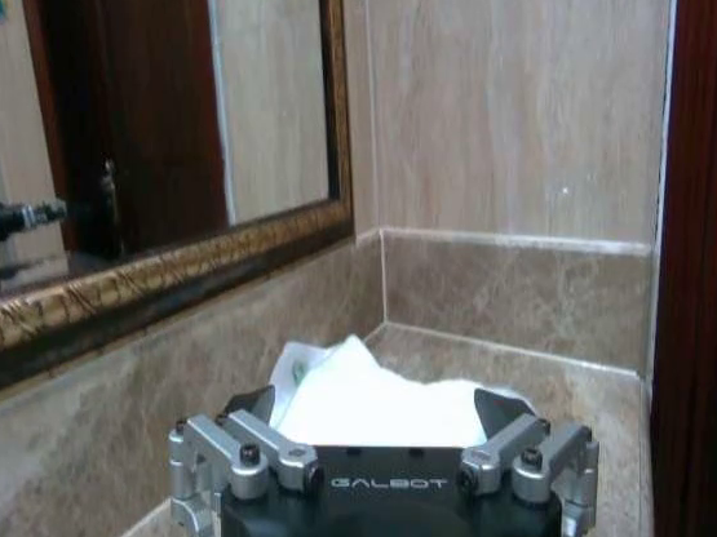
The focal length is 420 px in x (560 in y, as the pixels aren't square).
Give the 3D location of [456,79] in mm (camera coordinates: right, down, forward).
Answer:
(138, -202, 596)

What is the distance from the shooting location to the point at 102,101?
1229mm

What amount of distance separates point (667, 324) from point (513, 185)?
217 millimetres

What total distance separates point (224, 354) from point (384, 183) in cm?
35.3

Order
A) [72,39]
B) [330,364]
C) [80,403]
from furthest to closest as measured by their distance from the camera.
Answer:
[72,39], [330,364], [80,403]

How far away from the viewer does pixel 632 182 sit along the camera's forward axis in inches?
19.81

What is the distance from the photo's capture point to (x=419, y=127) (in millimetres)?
636

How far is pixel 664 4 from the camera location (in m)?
0.465

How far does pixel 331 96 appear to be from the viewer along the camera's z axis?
556mm

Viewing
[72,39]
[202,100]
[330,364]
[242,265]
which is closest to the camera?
[242,265]

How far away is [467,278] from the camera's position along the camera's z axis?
2.028 feet

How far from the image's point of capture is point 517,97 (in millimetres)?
557

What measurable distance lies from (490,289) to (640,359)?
0.618 ft

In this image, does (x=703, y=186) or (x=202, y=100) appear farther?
(x=202, y=100)

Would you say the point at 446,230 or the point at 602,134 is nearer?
the point at 602,134

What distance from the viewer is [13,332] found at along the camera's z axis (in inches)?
10.74

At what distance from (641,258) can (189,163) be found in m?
0.926

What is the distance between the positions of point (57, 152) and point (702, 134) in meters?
1.532

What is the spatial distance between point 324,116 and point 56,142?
1.126 meters

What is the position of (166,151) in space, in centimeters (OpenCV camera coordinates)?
(-50.8, -23.1, 109.3)

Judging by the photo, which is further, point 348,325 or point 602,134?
point 348,325

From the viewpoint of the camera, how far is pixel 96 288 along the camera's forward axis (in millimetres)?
316

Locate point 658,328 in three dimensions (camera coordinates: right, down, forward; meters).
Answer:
(0.351, 0.053, 0.496)
